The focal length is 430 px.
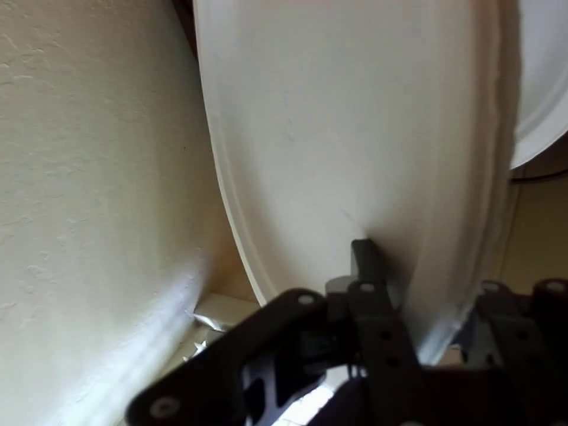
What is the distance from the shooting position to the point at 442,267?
0.349 feet

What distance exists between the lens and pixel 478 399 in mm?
84

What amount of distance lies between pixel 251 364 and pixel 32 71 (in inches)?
11.88

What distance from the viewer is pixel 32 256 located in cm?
32.5

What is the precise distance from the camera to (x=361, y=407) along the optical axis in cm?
8.3

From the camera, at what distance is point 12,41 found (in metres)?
0.298

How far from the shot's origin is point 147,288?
416mm

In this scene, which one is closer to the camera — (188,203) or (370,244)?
(370,244)

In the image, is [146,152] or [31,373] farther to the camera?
[146,152]

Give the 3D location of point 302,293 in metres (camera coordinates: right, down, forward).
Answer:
(0.005, 0.022, 0.121)

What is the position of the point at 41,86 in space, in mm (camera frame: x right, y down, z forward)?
(-170, -89, 317)

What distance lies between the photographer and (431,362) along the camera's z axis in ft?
0.394

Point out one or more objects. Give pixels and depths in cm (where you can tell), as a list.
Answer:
- held plate [343,118]
- wall [47,178]: 32.8 cm

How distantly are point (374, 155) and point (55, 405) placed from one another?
0.337m

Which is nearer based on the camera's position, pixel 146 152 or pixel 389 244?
pixel 389 244

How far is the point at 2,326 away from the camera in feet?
1.024

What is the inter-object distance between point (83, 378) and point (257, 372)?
333 millimetres

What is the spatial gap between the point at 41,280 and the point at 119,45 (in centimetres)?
19.4
